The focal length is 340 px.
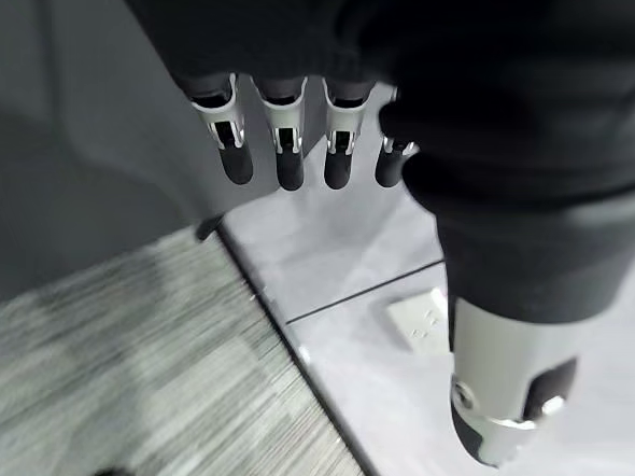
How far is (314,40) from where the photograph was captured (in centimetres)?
6.7

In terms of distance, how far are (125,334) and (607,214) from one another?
65.5 cm

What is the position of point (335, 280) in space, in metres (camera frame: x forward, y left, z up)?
(0.555, -0.030, -0.071)

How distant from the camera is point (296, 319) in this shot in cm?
67.6

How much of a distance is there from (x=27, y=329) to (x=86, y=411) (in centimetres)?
15.0

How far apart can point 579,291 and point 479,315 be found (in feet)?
0.069

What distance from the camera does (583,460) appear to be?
1.222 feet

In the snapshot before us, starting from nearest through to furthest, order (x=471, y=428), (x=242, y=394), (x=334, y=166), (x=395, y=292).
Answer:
1. (x=471, y=428)
2. (x=334, y=166)
3. (x=395, y=292)
4. (x=242, y=394)

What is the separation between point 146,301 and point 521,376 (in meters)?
0.639

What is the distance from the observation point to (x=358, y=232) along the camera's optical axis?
48.1 cm

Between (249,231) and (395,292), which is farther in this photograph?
(249,231)

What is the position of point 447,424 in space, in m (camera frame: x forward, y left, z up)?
(0.501, -0.202, -0.291)

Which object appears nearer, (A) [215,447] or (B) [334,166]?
(B) [334,166]

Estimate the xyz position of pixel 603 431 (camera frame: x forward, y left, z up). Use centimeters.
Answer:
(34.6, -31.7, -21.5)

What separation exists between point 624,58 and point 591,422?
46.9cm

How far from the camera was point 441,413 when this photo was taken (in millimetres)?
501

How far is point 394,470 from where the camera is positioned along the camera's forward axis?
0.643 metres

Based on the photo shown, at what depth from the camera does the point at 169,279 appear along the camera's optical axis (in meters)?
0.645

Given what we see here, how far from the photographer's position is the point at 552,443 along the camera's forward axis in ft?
1.284

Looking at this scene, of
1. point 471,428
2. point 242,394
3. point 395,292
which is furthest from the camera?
point 242,394

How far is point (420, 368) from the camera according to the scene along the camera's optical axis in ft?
1.628

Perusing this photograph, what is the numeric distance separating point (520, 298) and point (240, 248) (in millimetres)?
678

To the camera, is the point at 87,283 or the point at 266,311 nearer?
the point at 87,283
